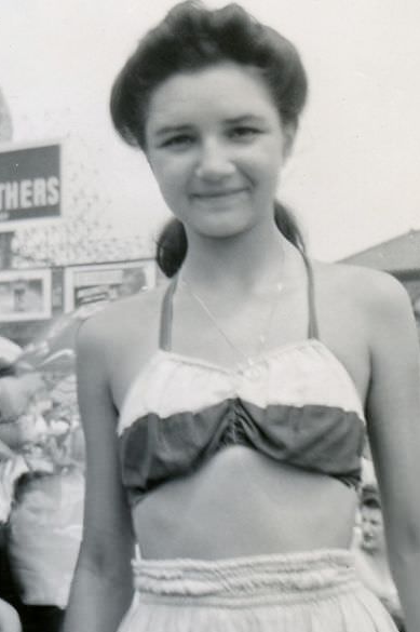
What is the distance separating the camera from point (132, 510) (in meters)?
1.50

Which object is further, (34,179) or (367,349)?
(34,179)

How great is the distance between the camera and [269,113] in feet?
4.81

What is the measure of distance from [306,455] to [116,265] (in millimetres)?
535

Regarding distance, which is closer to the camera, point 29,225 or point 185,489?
point 185,489

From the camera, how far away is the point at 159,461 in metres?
1.37

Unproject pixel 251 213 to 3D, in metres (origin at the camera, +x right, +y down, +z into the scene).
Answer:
(0.06, -0.15, 1.46)

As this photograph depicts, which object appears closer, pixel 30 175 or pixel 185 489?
pixel 185 489

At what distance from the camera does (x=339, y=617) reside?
137 centimetres

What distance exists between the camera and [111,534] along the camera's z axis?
1514 millimetres

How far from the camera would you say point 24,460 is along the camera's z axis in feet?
5.68

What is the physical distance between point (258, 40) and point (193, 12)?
0.11 metres

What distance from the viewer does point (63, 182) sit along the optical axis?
1721 mm

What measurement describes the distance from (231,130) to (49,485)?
707mm

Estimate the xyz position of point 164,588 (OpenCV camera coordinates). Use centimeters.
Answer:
(-6, 38, 138)

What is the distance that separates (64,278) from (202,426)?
1.60 ft

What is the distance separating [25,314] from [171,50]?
0.55m

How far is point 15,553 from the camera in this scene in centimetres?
172

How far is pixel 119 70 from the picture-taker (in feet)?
5.49

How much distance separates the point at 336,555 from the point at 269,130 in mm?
615

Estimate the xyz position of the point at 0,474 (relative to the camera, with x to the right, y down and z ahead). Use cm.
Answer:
(-37, 28, 174)
